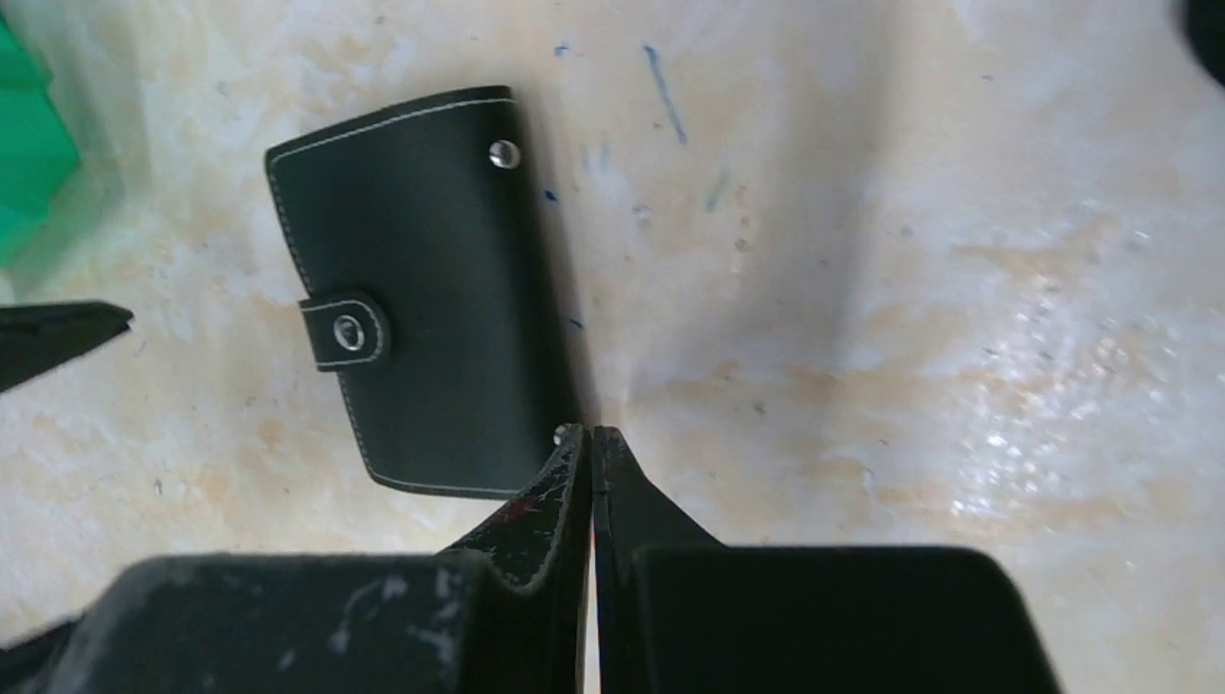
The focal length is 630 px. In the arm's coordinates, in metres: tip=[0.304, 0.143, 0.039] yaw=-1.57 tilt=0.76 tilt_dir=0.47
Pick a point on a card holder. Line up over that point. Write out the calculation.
Card holder: pixel (425, 289)
Where the gripper would land: (632, 410)
Offset right in the picture ≈ -0.049 m
Offset up in the picture ≈ 0.033 m
Picture right, in the arm's axes = (cos(yaw), sin(yaw)) = (cos(-1.57), sin(-1.57)) = (0.001, -1.000)
Picture up, in the arm's axes = (-sin(yaw), cos(yaw)) = (1.000, 0.001)
Move = offset right × picture right + offset up × picture up = -0.049 × (0.001, -1.000) + 0.033 × (1.000, 0.001) = (0.033, 0.049) m
Target = tip + move = (0.304, 0.143) + (0.033, 0.049) = (0.337, 0.192) m
Distance to move = √(0.033² + 0.049²) = 0.059 m
Lined up already (within 0.02 m)? 0.059 ≥ 0.02, so no
